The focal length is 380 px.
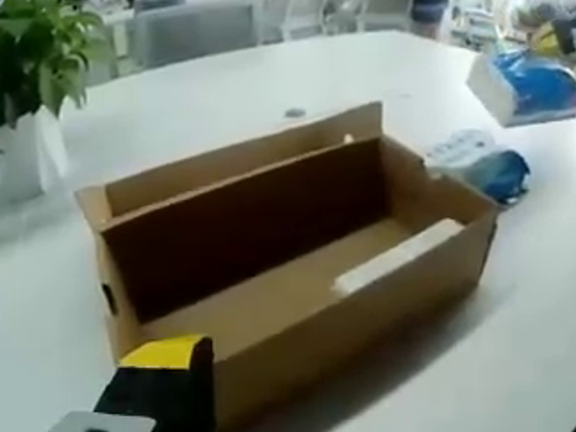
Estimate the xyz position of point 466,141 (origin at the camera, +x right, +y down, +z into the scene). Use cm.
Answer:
(20.0, -8.4, 38.8)

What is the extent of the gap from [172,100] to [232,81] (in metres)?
0.157

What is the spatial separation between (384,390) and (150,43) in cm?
120.9

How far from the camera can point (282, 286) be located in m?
0.345

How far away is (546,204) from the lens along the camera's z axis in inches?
15.16

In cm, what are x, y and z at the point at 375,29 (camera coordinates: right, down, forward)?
(63.4, -149.8, 272.5)

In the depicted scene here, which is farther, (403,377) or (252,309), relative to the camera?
(252,309)

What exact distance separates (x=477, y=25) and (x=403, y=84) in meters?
3.887

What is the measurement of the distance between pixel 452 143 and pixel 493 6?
462.3 cm

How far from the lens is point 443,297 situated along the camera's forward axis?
287mm

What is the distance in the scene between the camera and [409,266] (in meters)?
0.235

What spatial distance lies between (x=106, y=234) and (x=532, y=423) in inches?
13.87

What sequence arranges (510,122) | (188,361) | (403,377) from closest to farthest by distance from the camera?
(188,361), (403,377), (510,122)

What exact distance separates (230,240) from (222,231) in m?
0.013

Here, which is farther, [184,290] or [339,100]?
[339,100]

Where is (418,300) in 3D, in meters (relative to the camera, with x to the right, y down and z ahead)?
(0.094, 0.065, 0.266)

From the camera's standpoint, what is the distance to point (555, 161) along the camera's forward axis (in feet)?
1.505

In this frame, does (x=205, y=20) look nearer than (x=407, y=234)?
No

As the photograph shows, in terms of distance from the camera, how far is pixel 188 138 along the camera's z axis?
61.5cm

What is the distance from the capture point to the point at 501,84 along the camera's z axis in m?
0.359

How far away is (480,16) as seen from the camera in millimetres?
3543

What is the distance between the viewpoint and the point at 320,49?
3.452 ft

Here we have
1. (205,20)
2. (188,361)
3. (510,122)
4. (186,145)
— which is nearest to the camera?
(188,361)
